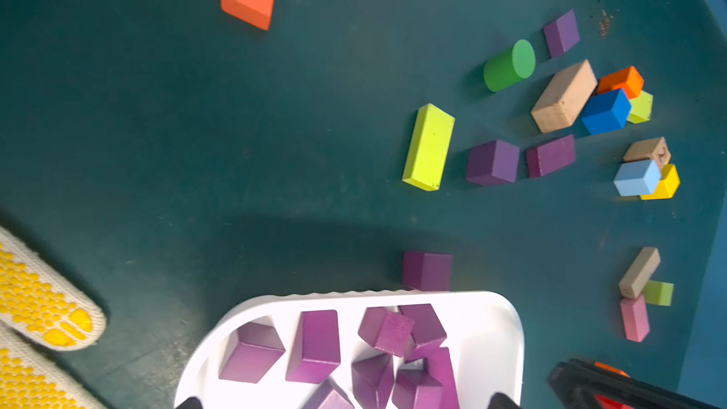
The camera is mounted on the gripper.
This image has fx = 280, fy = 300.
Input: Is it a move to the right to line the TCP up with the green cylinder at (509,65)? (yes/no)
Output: Yes.
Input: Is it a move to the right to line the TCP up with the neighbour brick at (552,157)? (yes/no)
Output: Yes.
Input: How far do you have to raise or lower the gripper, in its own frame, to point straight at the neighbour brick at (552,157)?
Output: Up 2.8 centimetres.
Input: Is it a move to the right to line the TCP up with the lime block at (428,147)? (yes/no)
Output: Yes.
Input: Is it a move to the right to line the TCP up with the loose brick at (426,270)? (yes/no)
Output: Yes.
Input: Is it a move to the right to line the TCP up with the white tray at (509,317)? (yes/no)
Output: Yes.
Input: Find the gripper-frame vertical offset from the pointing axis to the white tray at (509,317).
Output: Down 5.9 centimetres.
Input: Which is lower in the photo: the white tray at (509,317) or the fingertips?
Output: The fingertips.
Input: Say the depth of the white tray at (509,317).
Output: 21.8 centimetres.
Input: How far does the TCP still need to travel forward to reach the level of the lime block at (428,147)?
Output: 17.7 centimetres.
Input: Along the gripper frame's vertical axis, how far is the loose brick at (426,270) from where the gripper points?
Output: Down 3.5 centimetres.
